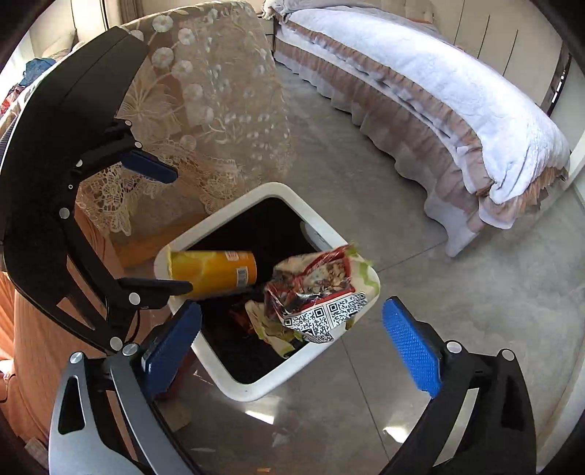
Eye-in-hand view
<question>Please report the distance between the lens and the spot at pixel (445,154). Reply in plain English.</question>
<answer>Measured from the camera, the spot at pixel (445,154) is 46.5cm away.</answer>
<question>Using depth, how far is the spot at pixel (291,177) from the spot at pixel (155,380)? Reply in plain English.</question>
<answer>In the real scene, the spot at pixel (291,177) and the spot at pixel (155,380) are separated by 70.1cm, point to point.</answer>
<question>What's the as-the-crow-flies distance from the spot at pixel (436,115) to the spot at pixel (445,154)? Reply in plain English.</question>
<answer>The actual distance between the spot at pixel (436,115) and the spot at pixel (445,154) is close to 10.8cm.</answer>
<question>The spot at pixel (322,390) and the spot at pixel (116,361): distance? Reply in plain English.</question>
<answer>A straight line from the spot at pixel (322,390) to the spot at pixel (116,361) would be 46.8cm long.</answer>
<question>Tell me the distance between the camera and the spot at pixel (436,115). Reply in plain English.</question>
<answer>The spot at pixel (436,115) is at a depth of 41.7cm.</answer>
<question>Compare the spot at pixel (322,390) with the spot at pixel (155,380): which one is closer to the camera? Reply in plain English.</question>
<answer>Between the spot at pixel (322,390) and the spot at pixel (155,380), the lens is nearest to the spot at pixel (155,380).</answer>
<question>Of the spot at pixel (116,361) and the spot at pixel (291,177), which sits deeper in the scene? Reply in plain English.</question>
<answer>Between the spot at pixel (116,361) and the spot at pixel (291,177), the one lying at greater depth is the spot at pixel (291,177).</answer>
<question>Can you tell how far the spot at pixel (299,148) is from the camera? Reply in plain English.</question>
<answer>The scene depth at the spot at pixel (299,148) is 78.7cm.</answer>
